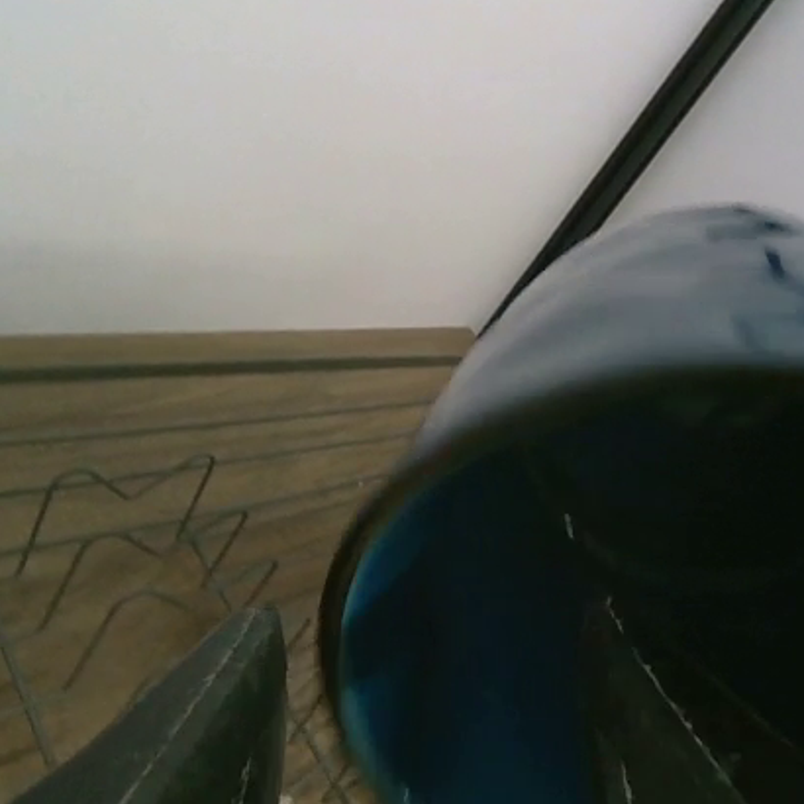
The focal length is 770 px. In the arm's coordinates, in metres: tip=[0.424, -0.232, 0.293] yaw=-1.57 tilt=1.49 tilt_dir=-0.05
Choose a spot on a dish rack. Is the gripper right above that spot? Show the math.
Dish rack: at (20, 540)
Going straight down, the gripper lands at: (397, 690)
Offset right in the picture ≈ -0.081 m
Offset up in the picture ≈ 0.225 m
Picture right, in the arm's axes = (cos(yaw), sin(yaw)) = (cos(-1.57), sin(-1.57)) = (0.001, -1.000)
Picture up, in the arm's axes = (-sin(yaw), cos(yaw)) = (1.000, 0.001)
Move = offset right × picture right + offset up × picture up = -0.081 × (0.001, -1.000) + 0.225 × (1.000, 0.001) = (0.225, 0.081) m
New position = tip + move = (0.424, -0.232) + (0.225, 0.081) = (0.649, -0.151) m
Length of the move = √(0.225² + 0.081²) = 0.239 m
Lined up (within 0.02 m)? 0.239 ≥ 0.02, so no
